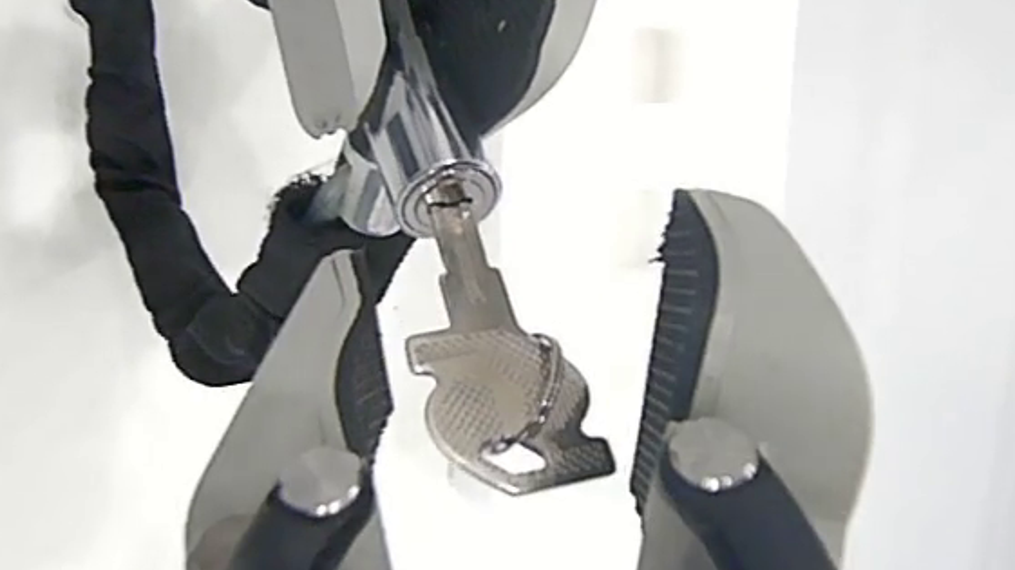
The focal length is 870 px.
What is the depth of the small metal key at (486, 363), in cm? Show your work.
Actual size: about 1.9 cm
Opposite edges: (427, 402), (534, 333)
Size in the image = sqrt((534 - 427)^2 + (402 - 333)^2) = 127 px
Depth = focal length * actual size / size in the image = 870 * 1.9 / 127 = 13.0 cm
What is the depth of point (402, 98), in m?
0.155
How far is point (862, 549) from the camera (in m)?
1.789
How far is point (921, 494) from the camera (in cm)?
188.1
